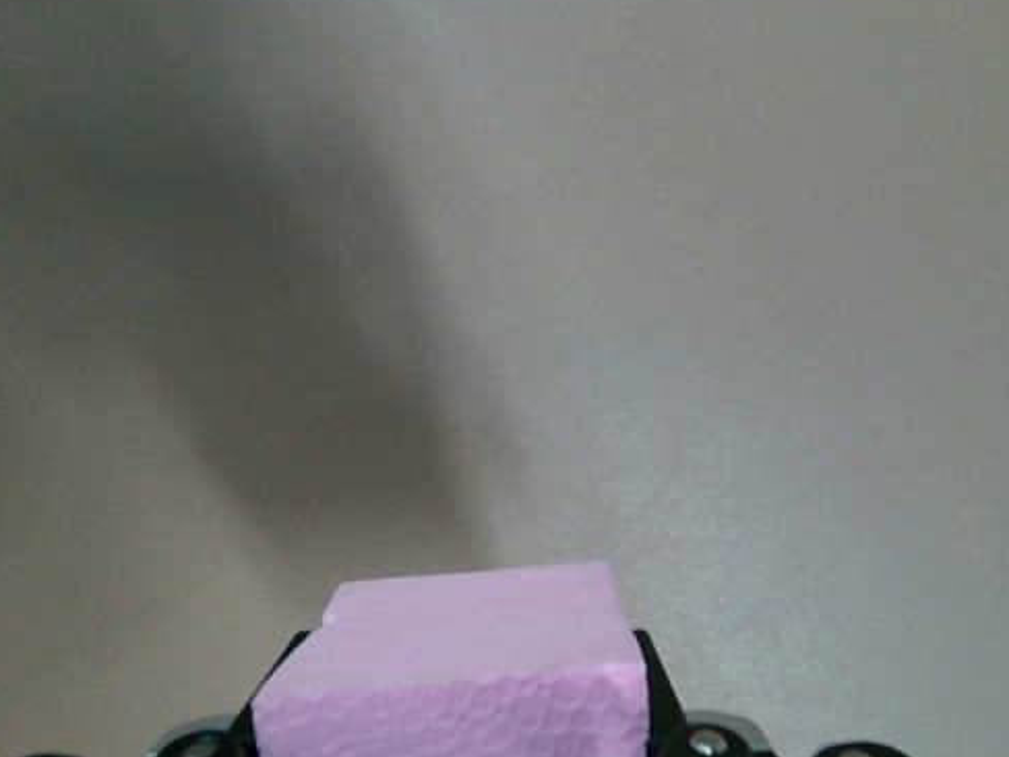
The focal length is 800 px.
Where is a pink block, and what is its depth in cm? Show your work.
Location: (460, 718)
Edge pixels: (259, 739), (647, 706)
Size in the image = √((647 − 259)² + (739 − 706)²) = 389 px
Actual size ≈ 5.8 cm
Distance = focal length × actual size ÷ size in the image = 800 × 5.8 ÷ 389 = 11.9 cm
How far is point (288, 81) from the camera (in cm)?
26.6
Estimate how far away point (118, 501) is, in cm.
26.6
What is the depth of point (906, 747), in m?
0.29
